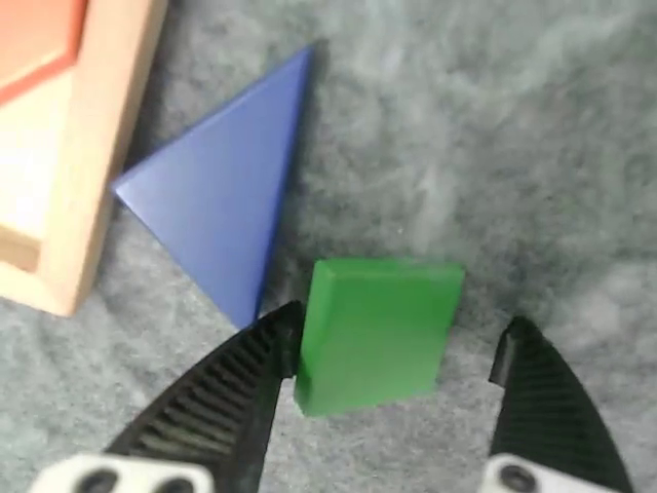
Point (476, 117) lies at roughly 0.096 metres from the camera.
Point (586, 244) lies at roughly 0.106 metres from the camera.
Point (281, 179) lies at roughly 0.096 metres from the camera.
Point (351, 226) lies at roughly 0.108 metres from the camera.
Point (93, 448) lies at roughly 0.145 metres from the camera.
